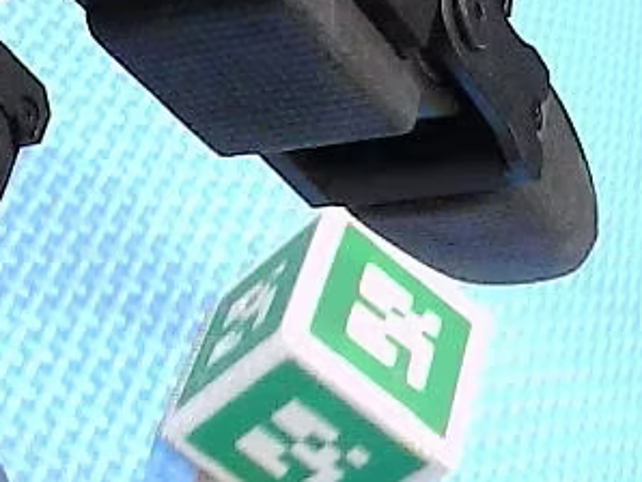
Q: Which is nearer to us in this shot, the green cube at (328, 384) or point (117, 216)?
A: The green cube at (328, 384).
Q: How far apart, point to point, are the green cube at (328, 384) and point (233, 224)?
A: 0.06 meters.
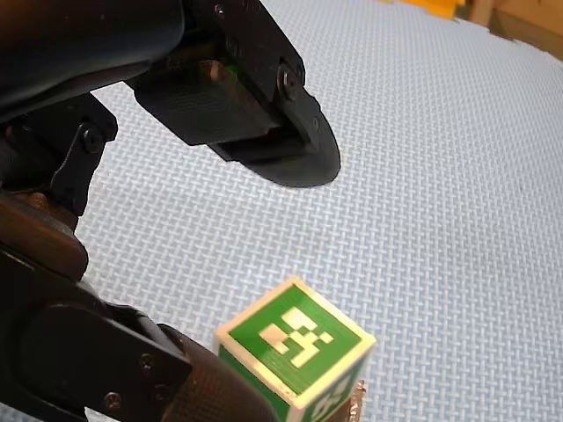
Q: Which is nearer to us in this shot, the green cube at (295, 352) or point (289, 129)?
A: Point (289, 129).
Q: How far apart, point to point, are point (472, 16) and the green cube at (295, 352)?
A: 1.52 meters.
